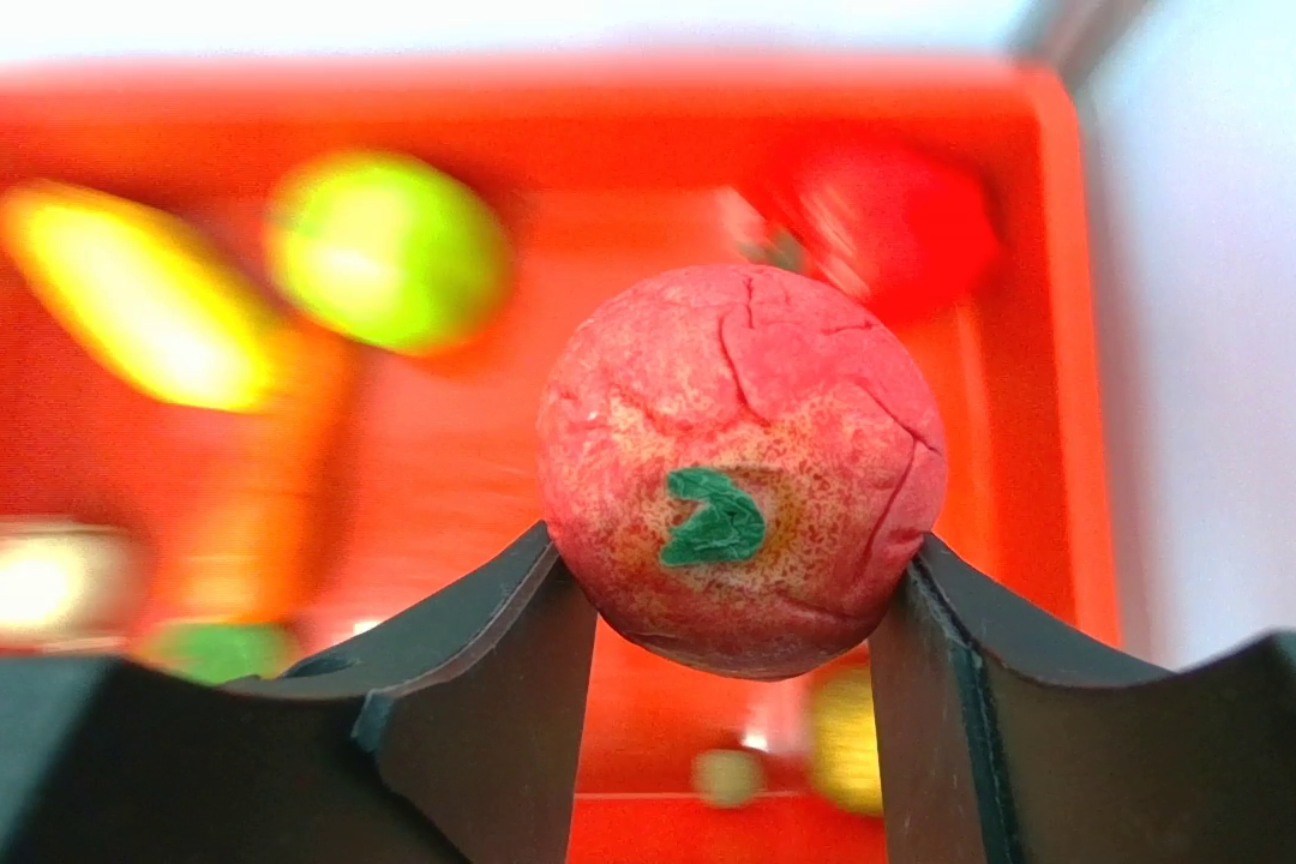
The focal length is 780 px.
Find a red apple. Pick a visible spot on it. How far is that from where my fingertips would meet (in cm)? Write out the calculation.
Where the fingertips would meet: pixel (723, 518), depth ~ 14.9 cm
Red apple: pixel (745, 468), depth ~ 9.6 cm
Forward = object depth - fingertip depth = 9.6 - 14.9 = -5.3 cm
Right of the fingertips ~ 0.3 cm
Down from the fingertips ~ -1.2 cm
Total distance = sqrt(forward**2 + right**2 + down**2) = sqrt((-5.3)**2 + 0.3**2 + (-1.2)**2) = 5.4 cm
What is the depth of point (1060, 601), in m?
0.27
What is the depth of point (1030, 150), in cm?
29.7
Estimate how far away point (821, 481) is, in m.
0.10
